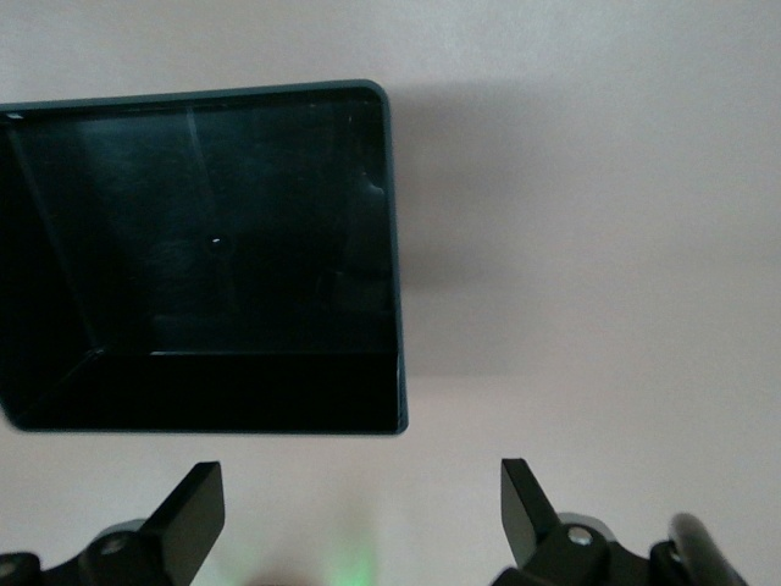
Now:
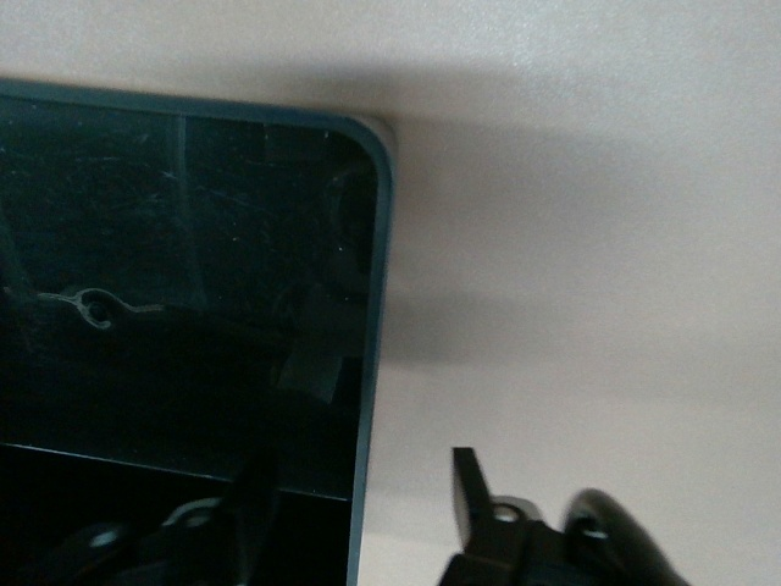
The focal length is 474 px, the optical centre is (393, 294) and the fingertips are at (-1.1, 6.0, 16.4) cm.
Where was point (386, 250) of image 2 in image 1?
[396, 162]
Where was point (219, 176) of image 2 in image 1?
[287, 139]
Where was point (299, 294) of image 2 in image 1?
[342, 207]
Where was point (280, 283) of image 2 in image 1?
[330, 202]
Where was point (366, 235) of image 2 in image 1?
[379, 154]
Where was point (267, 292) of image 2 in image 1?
[323, 209]
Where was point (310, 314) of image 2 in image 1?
[350, 218]
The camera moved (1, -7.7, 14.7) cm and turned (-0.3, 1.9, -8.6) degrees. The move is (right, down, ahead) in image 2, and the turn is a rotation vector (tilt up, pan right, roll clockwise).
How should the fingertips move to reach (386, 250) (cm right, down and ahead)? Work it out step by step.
Match in image 1: (396, 162)
Lens distortion: small
Corrected for the turn = (396, 162) rotated by (0.3, -1.9, 8.6) degrees = (400, 160)
Parallax in y = 160 - 250 = -90 px
Pixels from centre = 160 - 294 = -134 px
Depth = (focal length × move down - pixels from centre × move ahead) / parallax = (474 × (-7.7) - (-134) × 14.7) / (-90) = (-3649.8 - (-1969.8)) / (-90) = -1680 / (-90) = 18.7 cm
Right of the camera = (x - centre x) × depth / focal length = (386 - 393) × 18.7 / 474 = -0.3 cm
Down from the camera = (y - centre y) × depth / focal length = (250 - 294) × 18.7 / 474 = -1.7 cm
From the fingertips = (right, down, depth) - fingertips = (-0.3, -1.7, 18.7) - (-1.1, 6.0, 16.4) = (0.8, -7.7, 2.3) cm
Between the fingers? no
